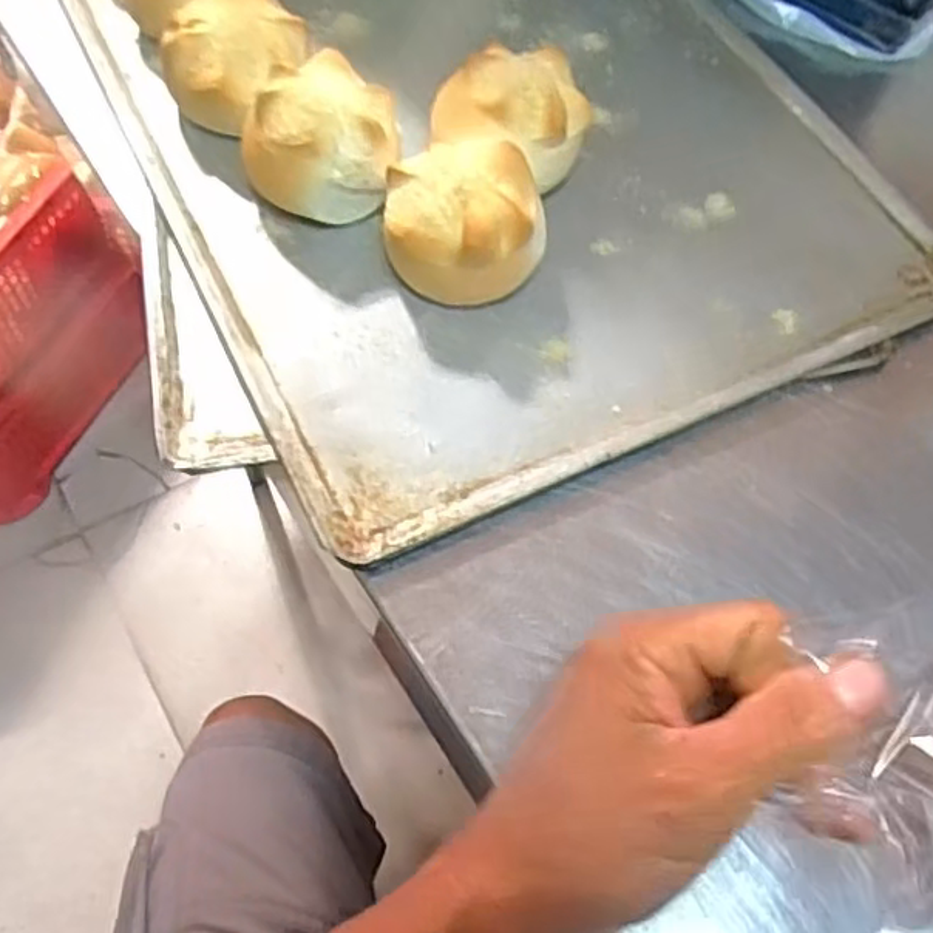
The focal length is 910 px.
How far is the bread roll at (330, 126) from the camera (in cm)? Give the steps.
Endpoints: (326, 47), (327, 225)
Real size ~ 8.2 cm
Size in pixels = sqrt((327 - 326)**2 + (225 - 47)**2) = 178 px
Distance = focal length * real size / size in pixels = 910 * 8.2 / 178 = 41.9 cm
